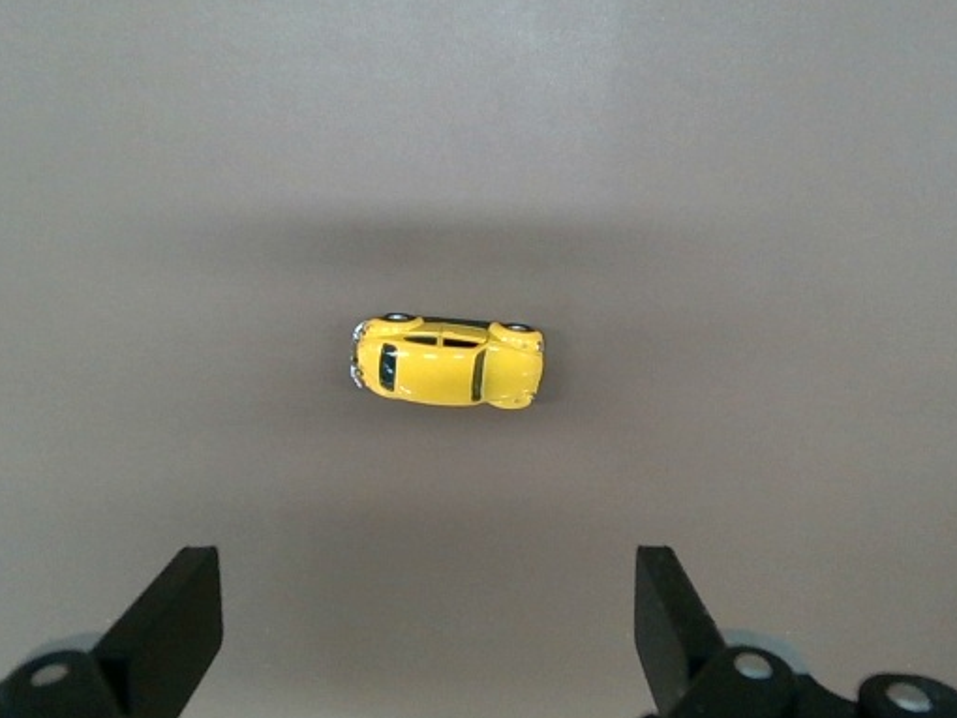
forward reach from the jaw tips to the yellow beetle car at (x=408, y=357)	228 mm
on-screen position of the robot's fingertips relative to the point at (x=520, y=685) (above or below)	above
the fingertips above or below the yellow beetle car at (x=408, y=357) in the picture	below
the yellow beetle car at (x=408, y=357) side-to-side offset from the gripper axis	left by 26 mm
